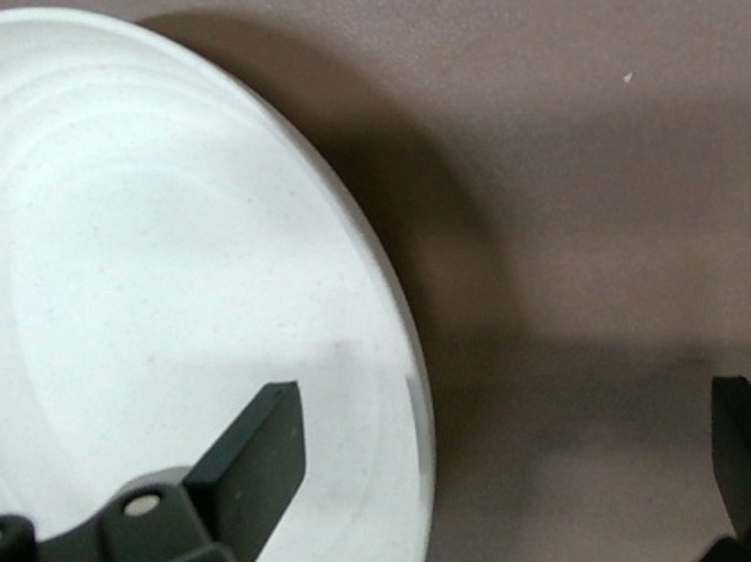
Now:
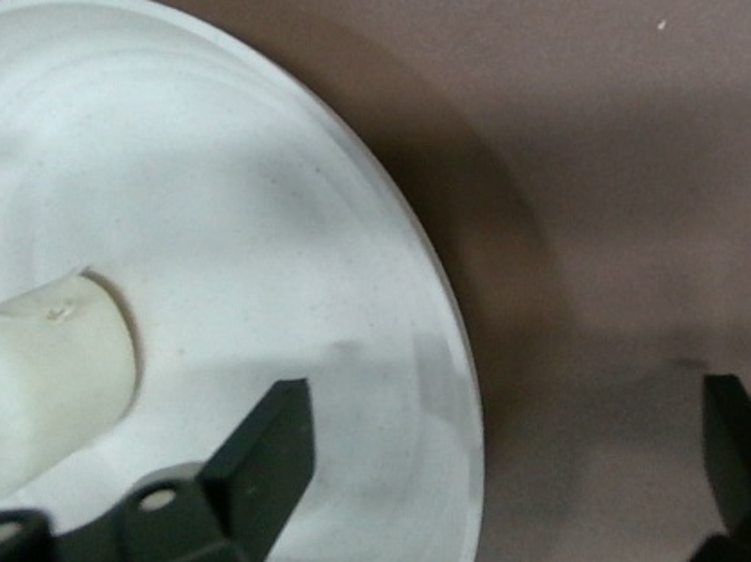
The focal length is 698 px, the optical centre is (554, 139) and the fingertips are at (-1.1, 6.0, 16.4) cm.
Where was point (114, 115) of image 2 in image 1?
[97, 125]
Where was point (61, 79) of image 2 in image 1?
[49, 88]
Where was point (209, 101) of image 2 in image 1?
[189, 117]
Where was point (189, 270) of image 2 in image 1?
[162, 280]
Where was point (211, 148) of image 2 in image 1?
[188, 162]
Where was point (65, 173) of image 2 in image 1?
[47, 178]
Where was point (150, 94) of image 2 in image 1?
[132, 107]
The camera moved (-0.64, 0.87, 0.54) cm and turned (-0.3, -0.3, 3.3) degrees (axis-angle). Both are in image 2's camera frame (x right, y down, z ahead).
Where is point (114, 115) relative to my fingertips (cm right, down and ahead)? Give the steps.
In image 1: (97, 125)
Lens distortion: small
Without the rotation = (97, 125) rotated by (0.3, 0.3, -3.3) degrees = (102, 148)
Parallax in y = 148 − 115 = 33 px
Pixels from centre = 148 − 139 = 9 px
Depth = (focal length × move down − pixels from centre × move ahead) ÷ parallax = (698 × 0.87 − 9 × 0.54) ÷ 33 = (607.26 − 4.86) ÷ 33 = 602.4 ÷ 33 = 18.3 cm
Right of the camera = (x − centre x) × depth ÷ focal length = (114 − 554) × 18.3 ÷ 698 = -11.5 cm
Down from the camera = (y − centre y) × depth ÷ focal length = (115 − 139) × 18.3 ÷ 698 = -0.6 cm
From the fingertips = (right, down, depth) − fingertips = (-11.5, -0.6, 18.3) − (-1.1, 6.0, 16.4) = (-10.4, -6.6, 1.9) cm
Between the fingers? no
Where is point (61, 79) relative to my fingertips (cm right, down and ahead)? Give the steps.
In image 1: (49, 88)
Lens distortion: small
Without the rotation = (49, 88) rotated by (0.3, 0.3, -3.3) degrees = (52, 113)
Parallax in y = 113 − 79 = 34 px
Pixels from centre = 113 − 139 = -26 px
Depth = (focal length × move down − pixels from centre × move ahead) ÷ parallax = (698 × 0.87 − (-26) × 0.54) ÷ 34 = (607.26 − (-14.04)) ÷ 34 = 621.3 ÷ 34 = 18.3 cm
Right of the camera ≈ -13.1 cm
Down from the camera ≈ -1.6 cm
From the fingertips = (right, down, depth) − fingertips = (-13.1, -1.6, 18.3) − (-1.1, 6.0, 16.4) = (-12.0, -7.6, 1.9) cm
Between the fingers? no
